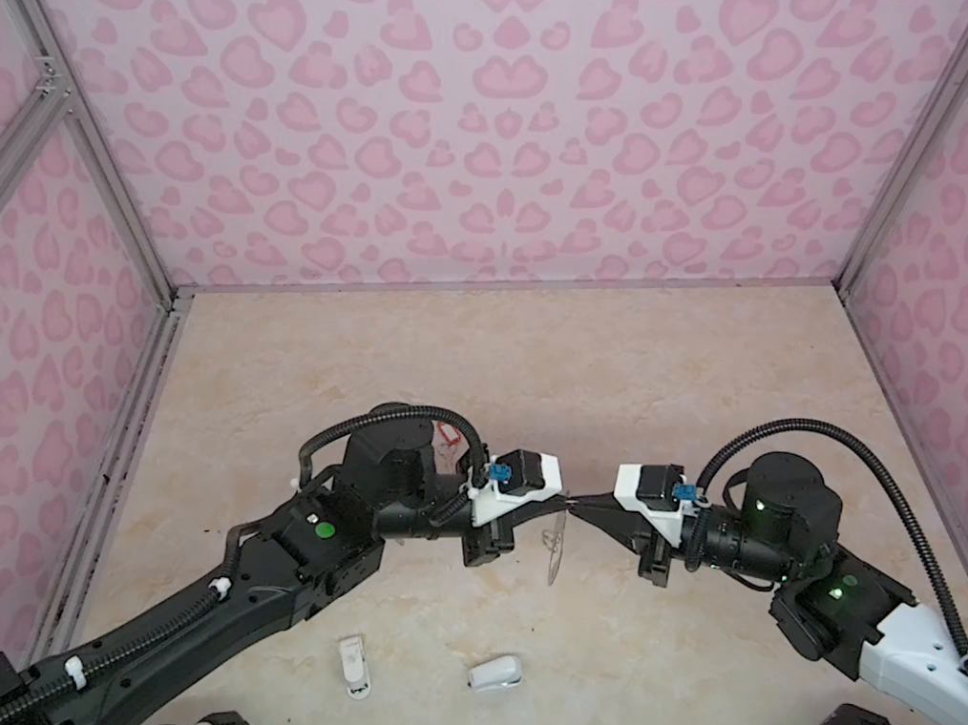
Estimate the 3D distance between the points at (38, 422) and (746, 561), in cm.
87.1
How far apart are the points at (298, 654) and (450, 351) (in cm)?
49.6
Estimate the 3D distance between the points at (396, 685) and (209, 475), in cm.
39.8
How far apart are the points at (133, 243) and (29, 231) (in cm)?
24.6
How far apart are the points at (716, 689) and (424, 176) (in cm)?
79.5
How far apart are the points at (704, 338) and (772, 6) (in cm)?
49.1
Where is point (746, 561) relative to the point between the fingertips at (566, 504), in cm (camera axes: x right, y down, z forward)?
14.7, 3.6, -6.5
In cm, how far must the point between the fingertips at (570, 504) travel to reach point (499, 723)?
29.3
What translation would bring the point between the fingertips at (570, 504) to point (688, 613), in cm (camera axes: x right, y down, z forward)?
17.0, 17.3, 17.7
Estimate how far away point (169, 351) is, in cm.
117.2
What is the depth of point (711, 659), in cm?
84.8
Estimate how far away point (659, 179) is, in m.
1.104
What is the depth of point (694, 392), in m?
1.086
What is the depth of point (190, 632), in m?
0.477
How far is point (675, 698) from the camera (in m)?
0.818
